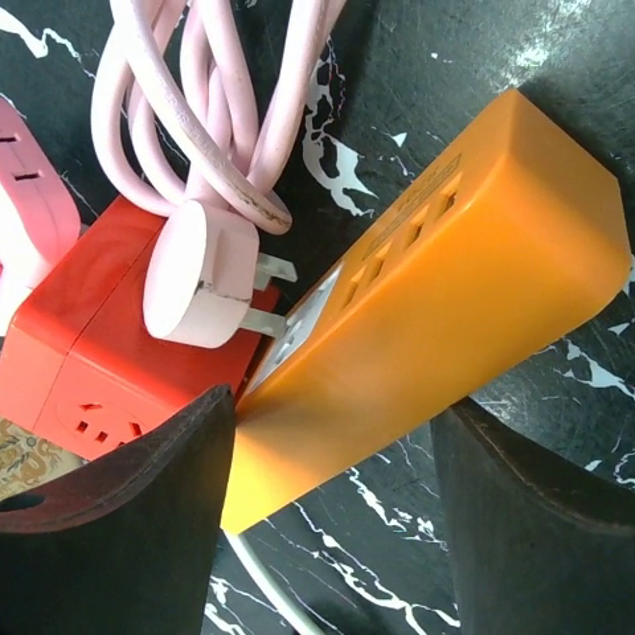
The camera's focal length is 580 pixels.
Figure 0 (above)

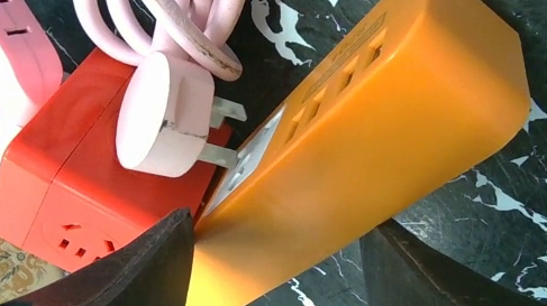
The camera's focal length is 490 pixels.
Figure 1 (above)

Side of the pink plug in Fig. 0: left.
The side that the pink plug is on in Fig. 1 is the left.
